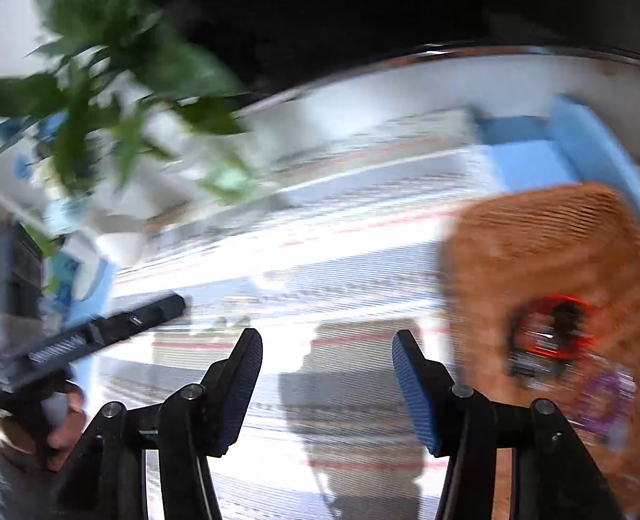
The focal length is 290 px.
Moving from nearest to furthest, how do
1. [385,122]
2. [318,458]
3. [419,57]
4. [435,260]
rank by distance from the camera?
[419,57] < [318,458] < [435,260] < [385,122]

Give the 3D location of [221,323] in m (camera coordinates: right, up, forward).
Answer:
(-0.126, -0.080, 0.349)

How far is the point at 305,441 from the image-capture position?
0.242 meters

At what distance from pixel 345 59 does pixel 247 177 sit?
0.228 metres

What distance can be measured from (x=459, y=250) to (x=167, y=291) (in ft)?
1.387

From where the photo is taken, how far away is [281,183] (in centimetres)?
42.3

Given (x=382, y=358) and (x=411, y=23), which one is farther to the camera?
(x=382, y=358)

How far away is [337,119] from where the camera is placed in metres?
0.375

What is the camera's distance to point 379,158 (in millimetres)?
369

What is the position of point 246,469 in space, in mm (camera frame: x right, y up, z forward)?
(-80, -224, 245)

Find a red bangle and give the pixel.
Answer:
[551,329]

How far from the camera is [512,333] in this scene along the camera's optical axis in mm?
201

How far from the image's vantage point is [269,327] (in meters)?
0.318

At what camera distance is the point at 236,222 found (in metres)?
0.423

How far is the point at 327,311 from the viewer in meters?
0.299

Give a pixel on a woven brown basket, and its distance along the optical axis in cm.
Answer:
(558, 239), 21.4 cm

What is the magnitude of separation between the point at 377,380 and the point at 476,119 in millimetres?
368

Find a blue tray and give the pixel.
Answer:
(615, 159)

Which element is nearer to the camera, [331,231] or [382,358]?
[382,358]

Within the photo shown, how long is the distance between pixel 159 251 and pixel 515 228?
55.1 cm
